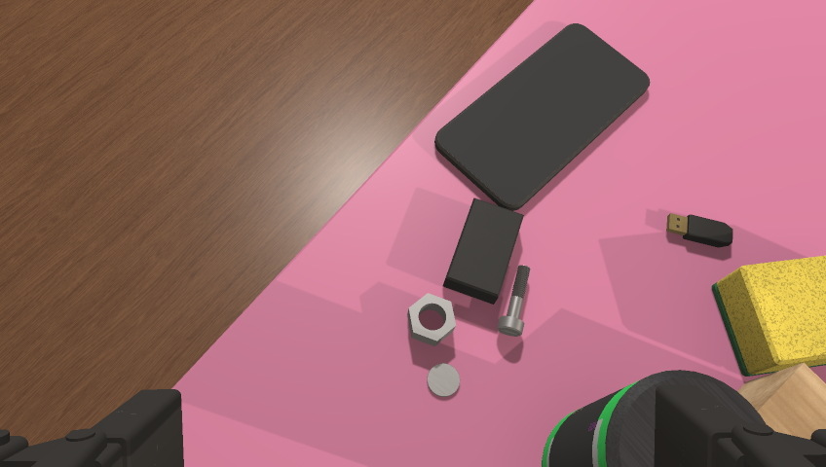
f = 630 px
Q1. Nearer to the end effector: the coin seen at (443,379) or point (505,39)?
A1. The coin seen at (443,379)

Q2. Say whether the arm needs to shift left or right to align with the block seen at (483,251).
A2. Right

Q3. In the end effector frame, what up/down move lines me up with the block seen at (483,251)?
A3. Up by 13 mm

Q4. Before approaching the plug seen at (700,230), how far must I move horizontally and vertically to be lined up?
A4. Right by 186 mm, up by 24 mm

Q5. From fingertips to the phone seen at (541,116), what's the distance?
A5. 338 mm

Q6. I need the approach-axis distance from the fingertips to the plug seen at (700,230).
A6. 278 mm

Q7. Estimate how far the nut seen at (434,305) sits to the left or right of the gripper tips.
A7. Right by 11 mm

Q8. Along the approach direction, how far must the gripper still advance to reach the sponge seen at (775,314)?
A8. 224 mm

